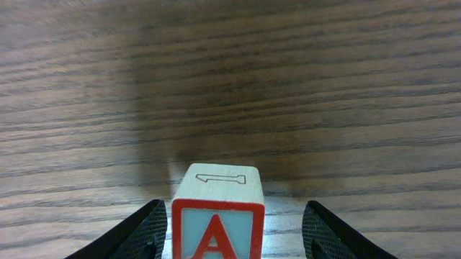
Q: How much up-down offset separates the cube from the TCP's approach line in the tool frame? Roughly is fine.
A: up: 2 centimeters
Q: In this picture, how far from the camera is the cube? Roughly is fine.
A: about 7 centimeters
